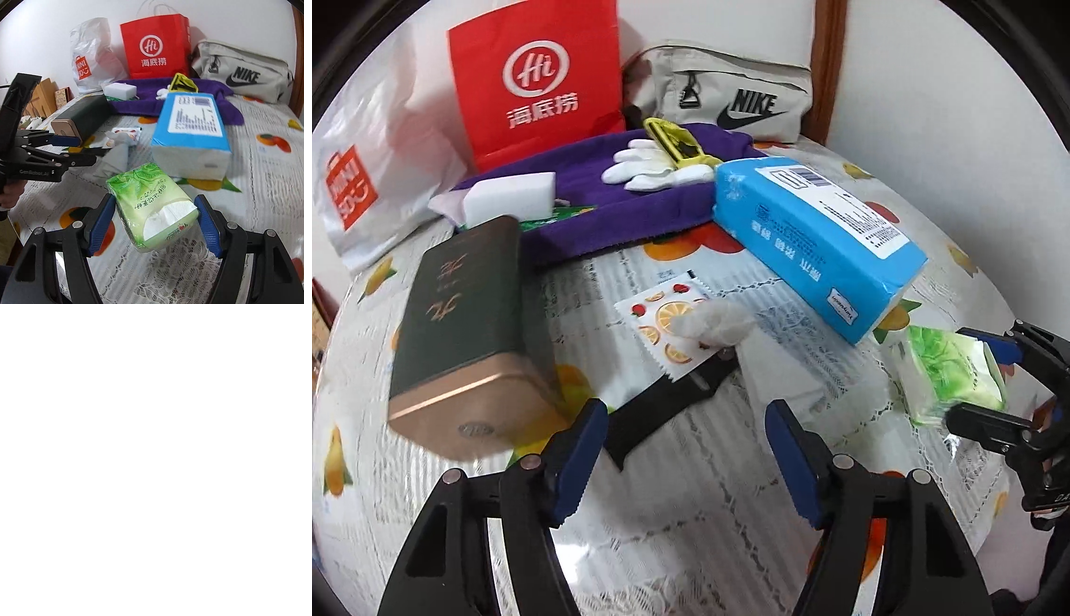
foreground pick, the point at (539,302) vs the dark tin at (472,332): the dark tin at (472,332)
depth excess of the point at (523,134) over the point at (587,340): 11.7 cm
camera proximity the point at (745,85) vs the point at (818,334): the point at (818,334)
